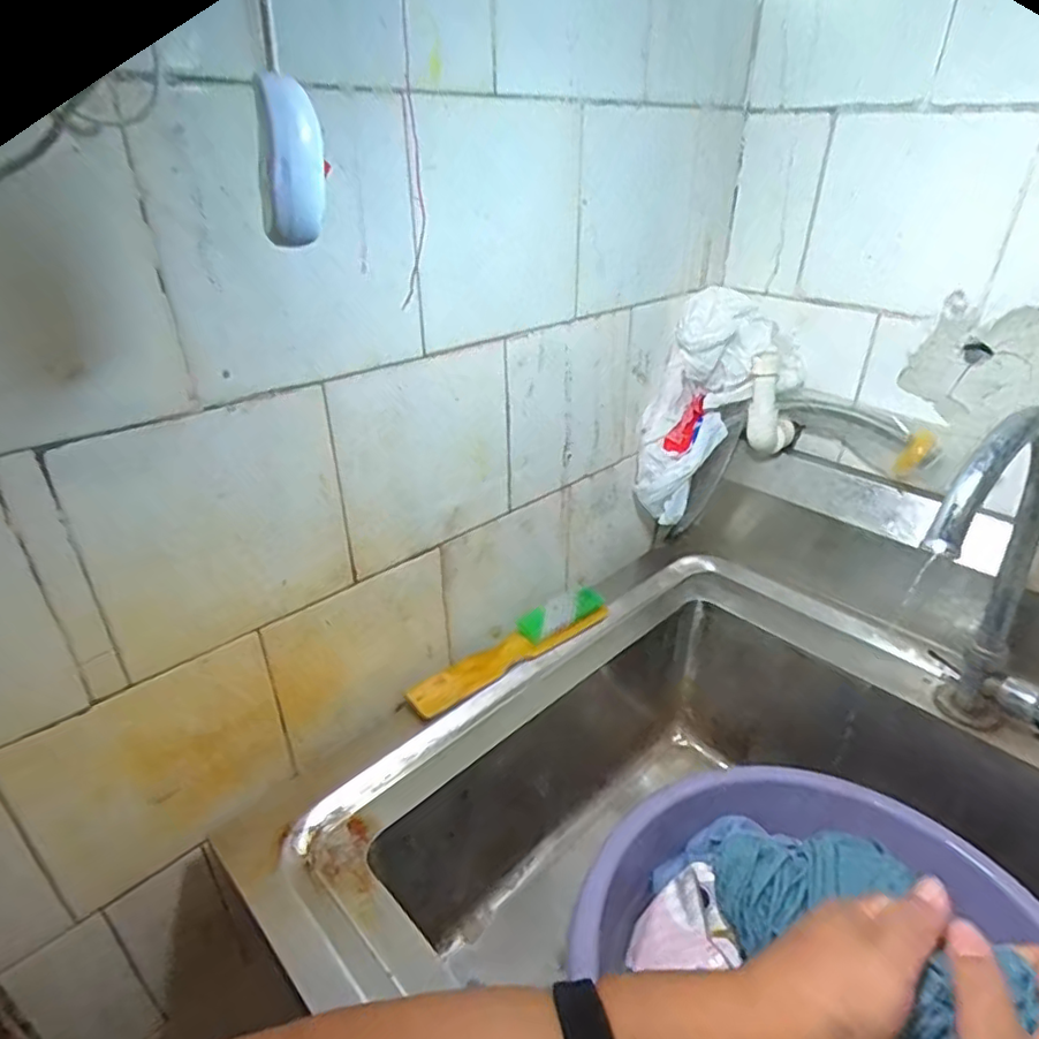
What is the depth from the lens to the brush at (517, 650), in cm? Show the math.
Edge pixels: (409, 707), (601, 596)
Physical span across the line of sight: about 19.3 cm
Apparent span = sqrt((601 - 409)^2 + (707 - 596)^2) = 222 px
Focal length: about 640 px
Distance = focal length * physical span / apparent span = 640 * 19.3 / 222 = 55.6 cm
